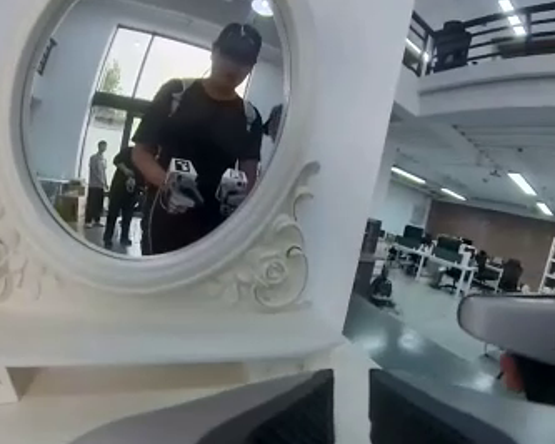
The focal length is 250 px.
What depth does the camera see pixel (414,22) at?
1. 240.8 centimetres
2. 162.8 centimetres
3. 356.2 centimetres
1. 240.8 centimetres
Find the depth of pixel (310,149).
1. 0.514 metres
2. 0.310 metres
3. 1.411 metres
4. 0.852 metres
1. 0.514 metres
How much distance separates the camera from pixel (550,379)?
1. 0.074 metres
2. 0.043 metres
1. 0.074 metres
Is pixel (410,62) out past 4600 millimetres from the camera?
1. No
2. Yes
1. No
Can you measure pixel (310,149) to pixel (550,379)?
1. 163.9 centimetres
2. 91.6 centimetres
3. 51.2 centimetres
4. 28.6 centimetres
3. 51.2 centimetres
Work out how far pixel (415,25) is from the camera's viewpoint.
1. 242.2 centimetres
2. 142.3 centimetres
1. 242.2 centimetres
